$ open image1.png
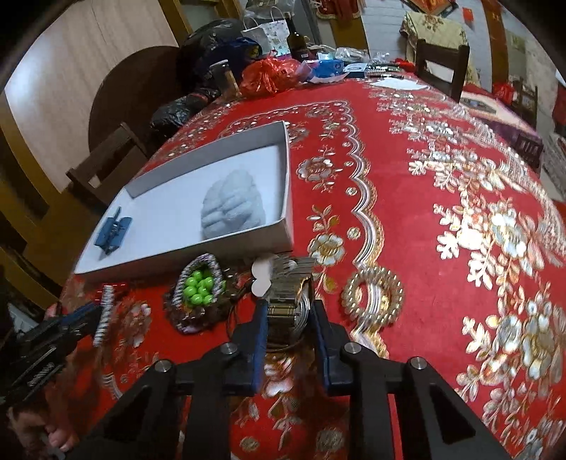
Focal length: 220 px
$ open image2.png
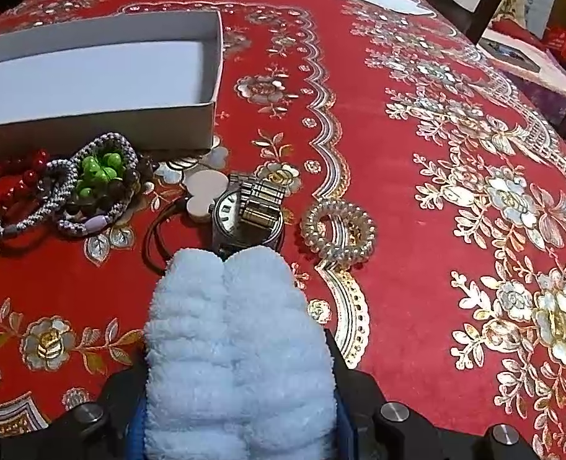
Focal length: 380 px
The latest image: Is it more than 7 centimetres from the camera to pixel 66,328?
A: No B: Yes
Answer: B
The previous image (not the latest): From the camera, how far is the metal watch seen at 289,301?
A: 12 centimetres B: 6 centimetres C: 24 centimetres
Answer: A
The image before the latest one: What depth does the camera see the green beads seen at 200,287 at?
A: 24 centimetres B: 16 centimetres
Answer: B
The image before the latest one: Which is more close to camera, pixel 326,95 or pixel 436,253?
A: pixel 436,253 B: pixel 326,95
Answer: A
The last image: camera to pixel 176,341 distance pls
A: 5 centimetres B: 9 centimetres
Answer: B
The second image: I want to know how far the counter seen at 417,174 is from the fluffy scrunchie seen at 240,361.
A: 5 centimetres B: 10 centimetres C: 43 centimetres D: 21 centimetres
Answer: D
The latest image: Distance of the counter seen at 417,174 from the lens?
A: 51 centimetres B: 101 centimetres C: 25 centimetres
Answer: C
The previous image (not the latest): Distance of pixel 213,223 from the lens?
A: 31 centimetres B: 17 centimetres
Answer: B
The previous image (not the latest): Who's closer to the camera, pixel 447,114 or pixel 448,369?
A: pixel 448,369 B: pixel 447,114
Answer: A
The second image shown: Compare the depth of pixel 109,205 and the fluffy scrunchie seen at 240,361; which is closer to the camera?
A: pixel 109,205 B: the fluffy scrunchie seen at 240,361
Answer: B
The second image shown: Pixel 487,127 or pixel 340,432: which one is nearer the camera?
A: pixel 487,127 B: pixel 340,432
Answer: B
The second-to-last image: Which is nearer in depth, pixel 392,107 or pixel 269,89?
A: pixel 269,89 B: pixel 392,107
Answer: B
